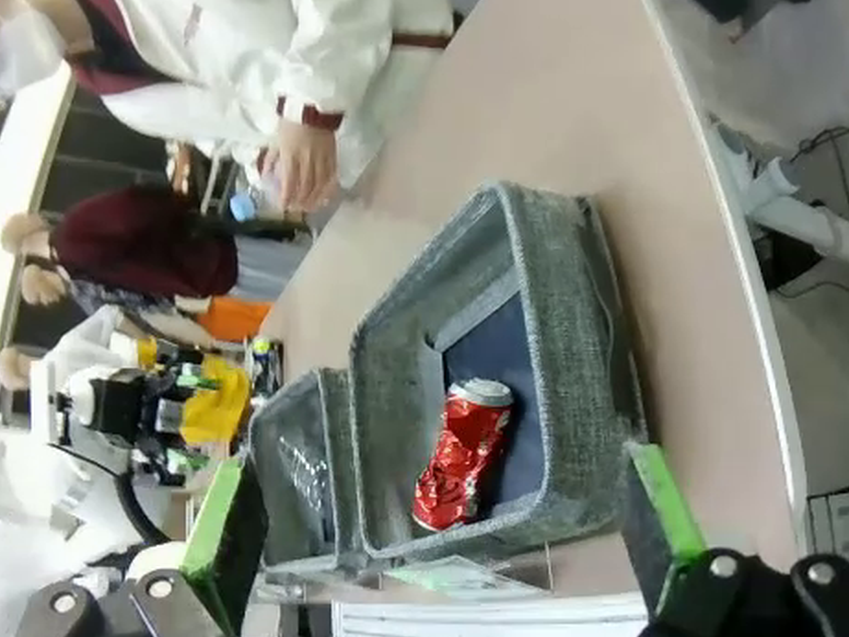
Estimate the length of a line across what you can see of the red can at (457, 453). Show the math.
Real size ≈ 4.5 cm
Edge pixels: (437, 446), (491, 465)
Apparent size = √((491 - 437)² + (465 - 446)²) = 57 px
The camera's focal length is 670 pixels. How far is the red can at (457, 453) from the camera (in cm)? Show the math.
Depth = focal length · real size / apparent size = 670 · 4.5 / 57 = 52.9 cm
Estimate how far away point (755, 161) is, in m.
0.52
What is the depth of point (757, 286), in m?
0.35
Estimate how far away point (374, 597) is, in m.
0.73
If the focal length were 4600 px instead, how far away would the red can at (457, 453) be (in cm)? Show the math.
Depth = focal length · real size / apparent size = 4600 · 4.5 / 57 = 363.2 cm
